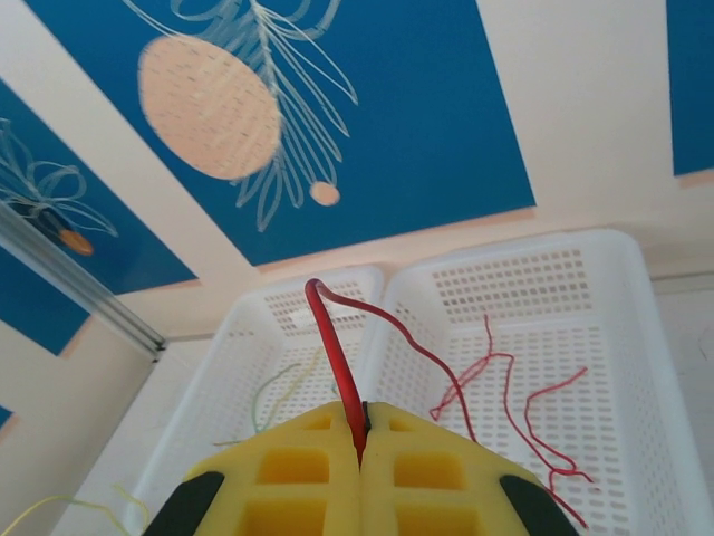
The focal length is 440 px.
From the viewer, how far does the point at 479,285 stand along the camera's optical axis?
515 millimetres

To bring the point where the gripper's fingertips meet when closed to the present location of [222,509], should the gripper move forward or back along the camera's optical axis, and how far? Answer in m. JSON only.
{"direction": "back", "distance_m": 0.038}

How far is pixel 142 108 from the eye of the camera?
1.669 feet

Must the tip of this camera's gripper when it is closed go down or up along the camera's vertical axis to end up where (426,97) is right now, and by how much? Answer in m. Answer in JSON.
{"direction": "up", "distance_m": 0.195}

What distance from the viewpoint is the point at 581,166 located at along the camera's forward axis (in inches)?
16.79

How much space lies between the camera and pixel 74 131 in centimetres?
56.3

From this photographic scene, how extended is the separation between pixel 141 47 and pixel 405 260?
0.39 meters

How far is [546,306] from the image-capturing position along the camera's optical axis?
498mm

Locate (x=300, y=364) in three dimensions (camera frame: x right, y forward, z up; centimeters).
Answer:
(-8.1, 65.4, -14.4)

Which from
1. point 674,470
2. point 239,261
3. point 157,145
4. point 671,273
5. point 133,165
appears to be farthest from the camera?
point 239,261

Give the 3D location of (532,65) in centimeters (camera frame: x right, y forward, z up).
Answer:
(15.2, 37.1, 17.3)

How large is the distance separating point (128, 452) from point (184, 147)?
1.670ft

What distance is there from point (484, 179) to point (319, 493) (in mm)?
446

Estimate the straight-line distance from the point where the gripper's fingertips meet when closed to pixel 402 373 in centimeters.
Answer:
40.4

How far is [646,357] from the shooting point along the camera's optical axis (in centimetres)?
33.5

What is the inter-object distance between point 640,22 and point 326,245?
403 millimetres

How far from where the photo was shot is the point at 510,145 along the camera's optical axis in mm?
429

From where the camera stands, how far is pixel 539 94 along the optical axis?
387mm

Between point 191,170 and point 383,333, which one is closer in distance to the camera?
point 383,333

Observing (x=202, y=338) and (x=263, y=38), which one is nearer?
(x=263, y=38)

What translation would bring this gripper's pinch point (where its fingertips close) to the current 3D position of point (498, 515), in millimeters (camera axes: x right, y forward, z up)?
(17, -38, 2)

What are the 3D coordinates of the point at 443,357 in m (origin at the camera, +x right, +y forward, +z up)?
(0.109, 0.541, -0.111)

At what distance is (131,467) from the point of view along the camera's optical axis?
685 millimetres

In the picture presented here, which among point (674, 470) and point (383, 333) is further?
point (383, 333)

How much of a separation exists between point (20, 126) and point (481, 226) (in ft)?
2.02

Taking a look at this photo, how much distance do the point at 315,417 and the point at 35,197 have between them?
797 millimetres

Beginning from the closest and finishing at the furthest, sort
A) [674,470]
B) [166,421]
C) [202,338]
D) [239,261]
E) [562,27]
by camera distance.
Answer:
1. [674,470]
2. [562,27]
3. [239,261]
4. [166,421]
5. [202,338]
